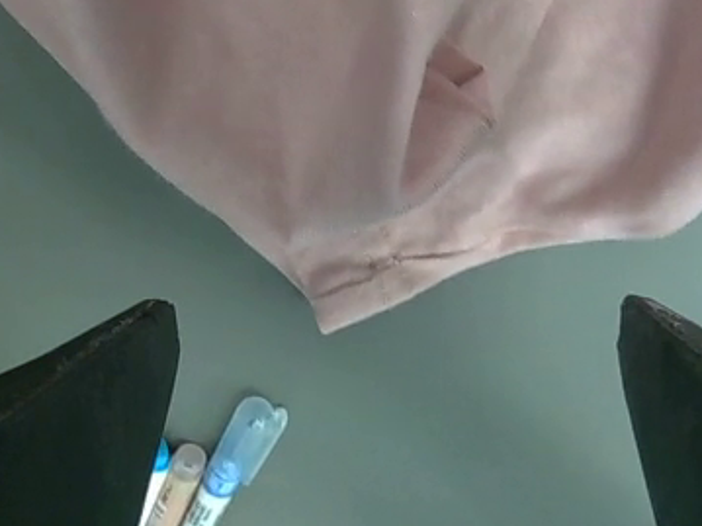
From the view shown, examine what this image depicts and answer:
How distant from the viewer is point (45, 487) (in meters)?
0.100

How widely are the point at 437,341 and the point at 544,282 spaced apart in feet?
0.115

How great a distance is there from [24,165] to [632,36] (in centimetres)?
14.1

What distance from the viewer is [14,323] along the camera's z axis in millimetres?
223

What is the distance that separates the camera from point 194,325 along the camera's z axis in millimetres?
215

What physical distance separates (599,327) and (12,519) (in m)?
0.150

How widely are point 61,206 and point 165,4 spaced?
76 mm

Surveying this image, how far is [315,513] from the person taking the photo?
10.64 inches

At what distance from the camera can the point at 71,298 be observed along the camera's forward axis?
0.702 feet

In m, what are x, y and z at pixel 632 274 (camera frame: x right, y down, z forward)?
(0.070, 0.003, 0.186)

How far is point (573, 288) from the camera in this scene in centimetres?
19.1

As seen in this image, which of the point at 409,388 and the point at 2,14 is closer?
the point at 2,14

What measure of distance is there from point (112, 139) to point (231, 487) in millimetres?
124

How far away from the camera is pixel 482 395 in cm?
22.2

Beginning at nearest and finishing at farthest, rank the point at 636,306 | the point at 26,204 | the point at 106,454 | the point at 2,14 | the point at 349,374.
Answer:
the point at 106,454 → the point at 636,306 → the point at 2,14 → the point at 26,204 → the point at 349,374

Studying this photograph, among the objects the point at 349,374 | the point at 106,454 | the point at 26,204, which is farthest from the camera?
the point at 349,374

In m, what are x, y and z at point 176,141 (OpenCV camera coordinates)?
(-0.032, -0.023, 0.142)

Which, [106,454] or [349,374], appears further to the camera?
[349,374]

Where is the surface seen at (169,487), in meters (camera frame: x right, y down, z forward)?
(-0.058, 0.072, 0.252)

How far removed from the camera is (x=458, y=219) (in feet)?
0.568

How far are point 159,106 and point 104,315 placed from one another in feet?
0.309

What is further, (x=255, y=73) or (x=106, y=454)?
(x=255, y=73)

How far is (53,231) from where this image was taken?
0.198 m
